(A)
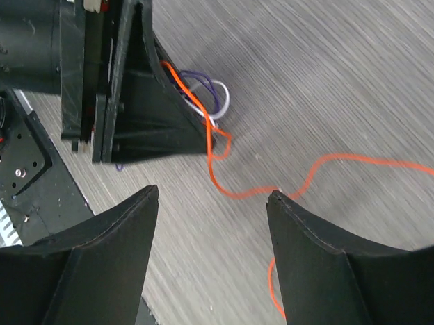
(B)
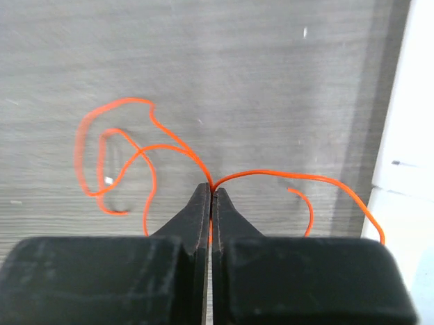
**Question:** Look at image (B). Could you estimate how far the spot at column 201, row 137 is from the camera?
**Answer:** The spot at column 201, row 137 sits about 8 inches away.

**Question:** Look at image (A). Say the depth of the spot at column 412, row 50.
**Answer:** The spot at column 412, row 50 sits about 8 inches away.

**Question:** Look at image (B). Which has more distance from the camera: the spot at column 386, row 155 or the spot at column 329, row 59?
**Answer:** the spot at column 329, row 59

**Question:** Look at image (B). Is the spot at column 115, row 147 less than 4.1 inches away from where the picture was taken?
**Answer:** No.

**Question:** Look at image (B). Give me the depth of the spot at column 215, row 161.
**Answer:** Close to 8 inches.

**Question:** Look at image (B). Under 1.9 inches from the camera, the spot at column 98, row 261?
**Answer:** Yes.

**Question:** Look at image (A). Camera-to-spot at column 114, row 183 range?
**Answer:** Depth: 11 inches.

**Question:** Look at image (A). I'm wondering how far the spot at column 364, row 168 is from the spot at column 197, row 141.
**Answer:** Straight line: 5 inches.

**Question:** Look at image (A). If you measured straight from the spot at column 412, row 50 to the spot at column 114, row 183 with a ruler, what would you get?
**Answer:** approx 11 inches

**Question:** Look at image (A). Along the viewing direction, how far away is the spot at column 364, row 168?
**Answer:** 8 inches, roughly.

